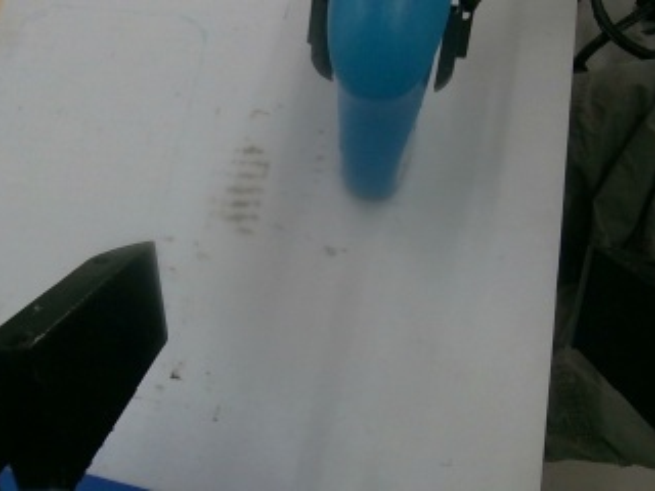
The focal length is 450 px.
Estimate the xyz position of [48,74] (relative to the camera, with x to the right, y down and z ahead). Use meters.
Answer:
(-0.246, -0.151, 0.386)

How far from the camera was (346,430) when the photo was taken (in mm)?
302

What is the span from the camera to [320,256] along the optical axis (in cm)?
33.1

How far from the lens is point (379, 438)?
30.0 cm

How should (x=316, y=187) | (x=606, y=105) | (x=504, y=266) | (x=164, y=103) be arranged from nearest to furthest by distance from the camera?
(x=504, y=266)
(x=316, y=187)
(x=164, y=103)
(x=606, y=105)

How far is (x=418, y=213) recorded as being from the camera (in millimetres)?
333

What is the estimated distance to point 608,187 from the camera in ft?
1.422

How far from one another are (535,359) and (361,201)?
16.5 centimetres

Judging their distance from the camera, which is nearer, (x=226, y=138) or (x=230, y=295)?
(x=230, y=295)

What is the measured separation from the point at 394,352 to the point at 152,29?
1.120 ft

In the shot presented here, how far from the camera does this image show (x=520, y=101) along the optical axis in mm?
348

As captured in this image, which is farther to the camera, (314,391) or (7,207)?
(7,207)

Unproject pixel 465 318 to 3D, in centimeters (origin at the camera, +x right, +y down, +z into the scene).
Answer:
(9.7, 5.1, 31.4)

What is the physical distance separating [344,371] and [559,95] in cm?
26.8

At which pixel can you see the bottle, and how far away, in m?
(383, 93), 0.197 m

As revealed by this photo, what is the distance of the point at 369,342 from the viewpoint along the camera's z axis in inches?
12.38

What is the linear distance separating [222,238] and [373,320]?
0.130m

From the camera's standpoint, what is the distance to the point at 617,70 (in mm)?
451
